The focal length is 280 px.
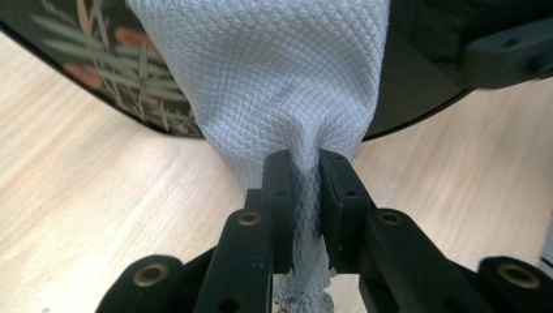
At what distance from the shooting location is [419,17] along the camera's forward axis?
0.10m

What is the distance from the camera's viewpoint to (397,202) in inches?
7.32

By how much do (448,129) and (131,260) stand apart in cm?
22.5

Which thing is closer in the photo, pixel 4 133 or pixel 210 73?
pixel 210 73

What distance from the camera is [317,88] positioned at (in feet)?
0.31

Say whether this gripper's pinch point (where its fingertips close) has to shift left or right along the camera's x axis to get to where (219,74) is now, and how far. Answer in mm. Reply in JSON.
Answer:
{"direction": "left", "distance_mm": 28}

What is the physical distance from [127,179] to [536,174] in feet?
0.93

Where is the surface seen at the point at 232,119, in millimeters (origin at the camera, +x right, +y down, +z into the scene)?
(-15, -13, 99)

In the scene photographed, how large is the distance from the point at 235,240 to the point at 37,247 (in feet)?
0.49

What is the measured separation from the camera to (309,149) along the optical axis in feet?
0.30

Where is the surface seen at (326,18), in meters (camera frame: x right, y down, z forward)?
(0.014, -0.039, 0.079)

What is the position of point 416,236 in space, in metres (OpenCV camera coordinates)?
(0.030, 0.017, 0.061)

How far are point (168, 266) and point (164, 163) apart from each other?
0.393 ft

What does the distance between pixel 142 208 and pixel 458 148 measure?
21.5cm

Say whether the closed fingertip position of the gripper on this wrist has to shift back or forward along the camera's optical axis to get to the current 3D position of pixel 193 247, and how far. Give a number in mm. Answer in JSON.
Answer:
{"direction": "forward", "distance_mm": 47}

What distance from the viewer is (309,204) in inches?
3.61

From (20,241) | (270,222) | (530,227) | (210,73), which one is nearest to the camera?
(270,222)

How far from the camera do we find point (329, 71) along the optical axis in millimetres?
93

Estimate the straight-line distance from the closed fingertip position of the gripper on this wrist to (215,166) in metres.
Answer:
0.08

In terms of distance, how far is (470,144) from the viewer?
0.20 metres

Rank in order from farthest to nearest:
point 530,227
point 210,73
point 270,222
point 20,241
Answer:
point 530,227
point 20,241
point 210,73
point 270,222

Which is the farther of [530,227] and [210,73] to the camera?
[530,227]

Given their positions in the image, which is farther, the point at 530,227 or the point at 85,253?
the point at 530,227

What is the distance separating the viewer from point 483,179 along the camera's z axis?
200 millimetres

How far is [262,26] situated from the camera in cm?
8.0

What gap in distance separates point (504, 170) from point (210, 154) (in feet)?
0.69

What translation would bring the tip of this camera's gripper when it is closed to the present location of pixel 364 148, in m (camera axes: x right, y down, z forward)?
(0.050, -0.013, 0.078)
